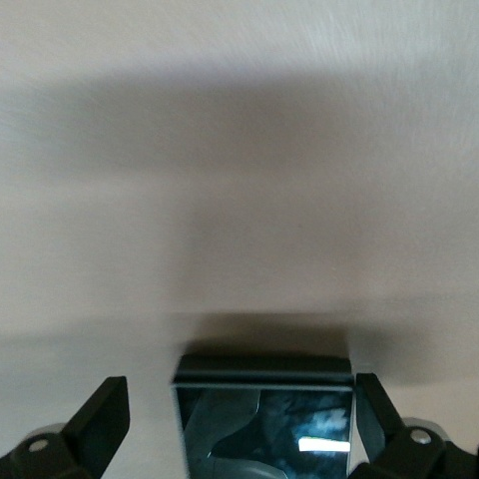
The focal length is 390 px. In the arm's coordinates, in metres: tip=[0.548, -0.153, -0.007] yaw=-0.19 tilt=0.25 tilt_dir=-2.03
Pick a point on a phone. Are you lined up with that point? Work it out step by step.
Phone: pixel (263, 417)
Going straight down, the gripper lands at: (242, 381)
Gap right in the image ≈ 0.009 m
Gap up in the image ≈ -0.006 m
Image right, in the arm's axes = (cos(yaw), sin(yaw)) = (cos(-0.19), sin(-0.19)) = (0.982, -0.189)
Image up, in the arm's axes = (-sin(yaw), cos(yaw)) = (0.189, 0.982)
Move = gap right × image right + gap up × image up = 0.009 × (0.982, -0.189) + (-0.006) × (0.189, 0.982) = (0.008, -0.008) m
Goal = tip + move = (0.548, -0.153) + (0.008, -0.008) = (0.556, -0.161) m
Length of the move = √(0.008² + (-0.008)²) = 0.011 m
Lined up (within 0.02 m)? 0.011 < 0.02, so yes
